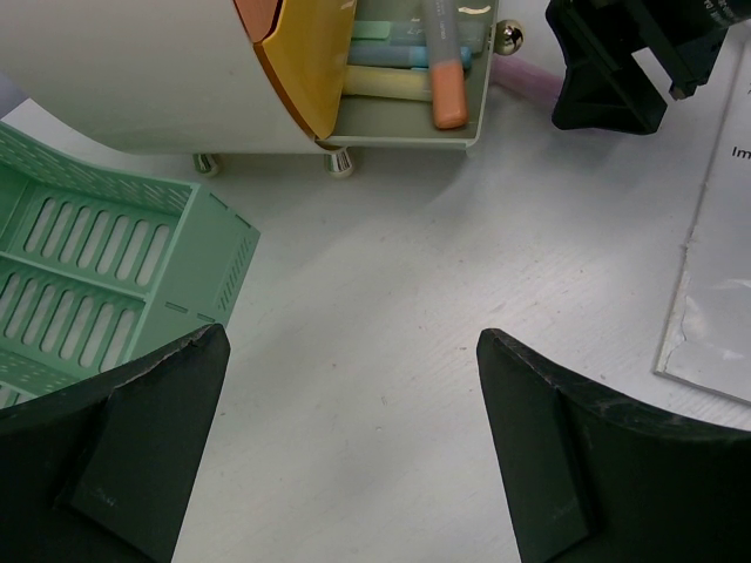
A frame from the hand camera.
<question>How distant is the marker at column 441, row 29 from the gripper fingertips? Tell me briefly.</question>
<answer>About 0.281 meters.</answer>
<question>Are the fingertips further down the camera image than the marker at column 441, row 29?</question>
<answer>Yes.</answer>
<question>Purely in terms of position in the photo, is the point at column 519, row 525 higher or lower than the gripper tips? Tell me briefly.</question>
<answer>In the photo, the point at column 519, row 525 appears lower than the gripper tips.</answer>
